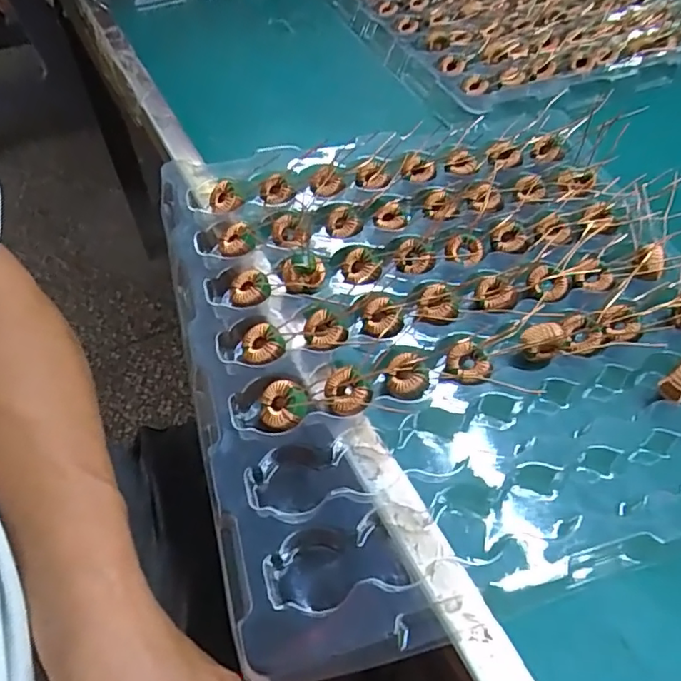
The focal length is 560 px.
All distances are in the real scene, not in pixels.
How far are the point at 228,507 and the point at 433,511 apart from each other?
0.287 ft

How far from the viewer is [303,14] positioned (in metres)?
0.530

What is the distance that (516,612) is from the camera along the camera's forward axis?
22.7 cm

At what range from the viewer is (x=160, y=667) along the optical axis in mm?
237

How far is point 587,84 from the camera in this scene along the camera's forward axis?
17.28 inches

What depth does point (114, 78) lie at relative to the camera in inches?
18.21

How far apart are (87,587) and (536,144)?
37.0 centimetres

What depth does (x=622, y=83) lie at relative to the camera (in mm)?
450

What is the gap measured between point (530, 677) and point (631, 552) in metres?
0.067

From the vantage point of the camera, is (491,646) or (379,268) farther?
(379,268)

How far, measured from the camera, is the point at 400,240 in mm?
327

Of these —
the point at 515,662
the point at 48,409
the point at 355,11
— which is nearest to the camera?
the point at 515,662

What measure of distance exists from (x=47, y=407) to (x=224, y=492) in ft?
0.425

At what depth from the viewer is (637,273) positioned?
0.317m

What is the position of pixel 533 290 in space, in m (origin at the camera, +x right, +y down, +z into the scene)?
(0.107, -0.028, 0.310)

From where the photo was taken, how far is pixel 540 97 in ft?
1.378

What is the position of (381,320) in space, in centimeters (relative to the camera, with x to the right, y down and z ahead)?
(2.1, -1.1, 29.5)

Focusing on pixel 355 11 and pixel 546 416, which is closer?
pixel 546 416

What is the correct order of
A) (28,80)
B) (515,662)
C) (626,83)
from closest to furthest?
1. (515,662)
2. (626,83)
3. (28,80)

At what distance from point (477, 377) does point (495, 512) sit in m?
0.064

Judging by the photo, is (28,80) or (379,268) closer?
(379,268)

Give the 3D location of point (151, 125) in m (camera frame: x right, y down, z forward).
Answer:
(-0.141, -0.160, 0.414)

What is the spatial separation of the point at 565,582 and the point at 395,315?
142mm
